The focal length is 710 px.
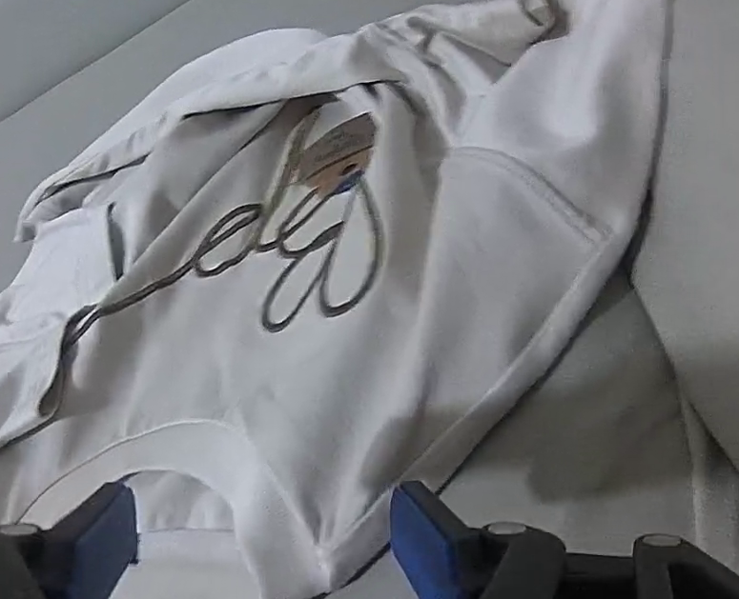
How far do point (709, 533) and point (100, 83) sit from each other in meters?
0.562

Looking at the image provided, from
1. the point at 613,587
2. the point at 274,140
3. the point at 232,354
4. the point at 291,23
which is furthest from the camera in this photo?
the point at 291,23

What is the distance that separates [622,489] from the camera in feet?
0.638

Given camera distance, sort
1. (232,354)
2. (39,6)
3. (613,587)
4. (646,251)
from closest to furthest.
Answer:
(613,587), (646,251), (232,354), (39,6)

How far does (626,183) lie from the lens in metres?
0.242

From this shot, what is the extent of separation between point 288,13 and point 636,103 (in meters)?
0.287

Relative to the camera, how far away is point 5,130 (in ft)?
2.109

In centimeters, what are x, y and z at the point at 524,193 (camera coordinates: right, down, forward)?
(5.8, -3.9, 26.0)

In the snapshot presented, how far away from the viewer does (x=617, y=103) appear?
0.260m

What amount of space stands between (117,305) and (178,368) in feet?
0.228

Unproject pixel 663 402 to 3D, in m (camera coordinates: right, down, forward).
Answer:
(0.091, 0.030, 0.204)

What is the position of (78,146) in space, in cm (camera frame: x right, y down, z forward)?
(-22.2, -12.2, 51.0)

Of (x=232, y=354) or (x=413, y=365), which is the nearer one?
(x=413, y=365)

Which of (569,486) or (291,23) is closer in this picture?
(569,486)

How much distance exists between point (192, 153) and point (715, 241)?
0.274 meters

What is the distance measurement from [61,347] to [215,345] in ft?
0.300

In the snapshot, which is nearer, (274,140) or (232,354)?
(232,354)

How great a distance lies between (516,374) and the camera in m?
0.217

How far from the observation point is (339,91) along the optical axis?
365mm

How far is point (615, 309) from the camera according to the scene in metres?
0.228

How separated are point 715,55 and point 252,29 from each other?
33.7 cm

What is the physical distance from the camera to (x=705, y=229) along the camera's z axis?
8.34 inches

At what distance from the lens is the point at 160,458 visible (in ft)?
0.827
